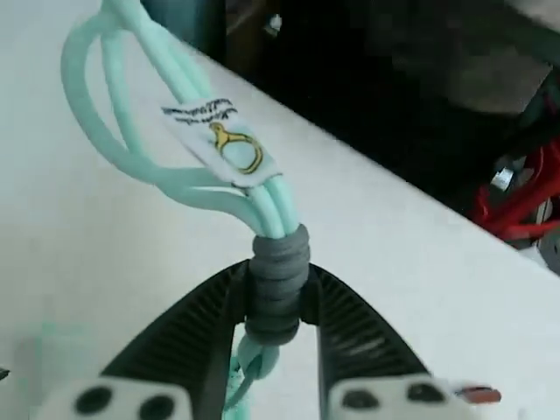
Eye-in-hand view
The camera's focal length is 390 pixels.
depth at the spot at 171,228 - 14 in.
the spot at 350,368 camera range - 3 in.
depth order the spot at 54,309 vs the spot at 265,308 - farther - The spot at 54,309.
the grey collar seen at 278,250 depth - 5 in.
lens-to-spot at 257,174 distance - 4 in.
